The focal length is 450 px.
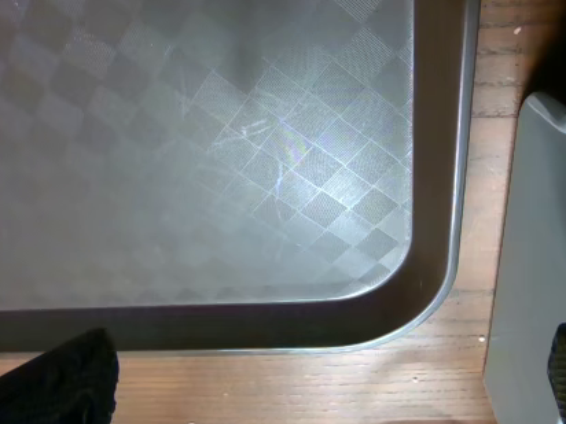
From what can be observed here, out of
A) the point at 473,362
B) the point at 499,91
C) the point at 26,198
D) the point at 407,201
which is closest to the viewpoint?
the point at 499,91

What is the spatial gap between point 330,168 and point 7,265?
0.142m

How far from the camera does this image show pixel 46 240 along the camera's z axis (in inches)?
7.14

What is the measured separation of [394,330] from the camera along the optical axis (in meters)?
0.174

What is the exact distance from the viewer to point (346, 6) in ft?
0.370

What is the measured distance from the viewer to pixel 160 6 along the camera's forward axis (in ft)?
0.394

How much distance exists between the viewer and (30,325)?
21.7 centimetres

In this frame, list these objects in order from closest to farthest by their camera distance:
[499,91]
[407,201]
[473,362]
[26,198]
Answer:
[499,91] < [407,201] < [26,198] < [473,362]

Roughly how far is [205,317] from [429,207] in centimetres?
10.8

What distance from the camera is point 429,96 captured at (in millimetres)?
123

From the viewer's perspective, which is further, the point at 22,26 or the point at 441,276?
the point at 441,276

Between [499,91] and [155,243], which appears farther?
[155,243]

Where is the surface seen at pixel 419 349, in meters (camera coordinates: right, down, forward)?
(0.062, 0.062, 0.197)

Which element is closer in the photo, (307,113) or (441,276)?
(307,113)

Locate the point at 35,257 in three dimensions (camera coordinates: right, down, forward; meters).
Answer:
(-0.099, 0.018, 0.188)

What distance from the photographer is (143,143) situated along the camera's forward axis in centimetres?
14.7

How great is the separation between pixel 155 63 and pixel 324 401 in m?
0.183

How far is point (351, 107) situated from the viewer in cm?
13.0

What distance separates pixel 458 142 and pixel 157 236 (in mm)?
112

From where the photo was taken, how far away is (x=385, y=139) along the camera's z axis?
134 millimetres

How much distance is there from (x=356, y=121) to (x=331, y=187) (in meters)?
0.025

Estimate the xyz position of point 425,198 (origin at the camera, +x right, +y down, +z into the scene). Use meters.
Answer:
(0.047, -0.005, 0.144)

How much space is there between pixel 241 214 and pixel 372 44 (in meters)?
0.074
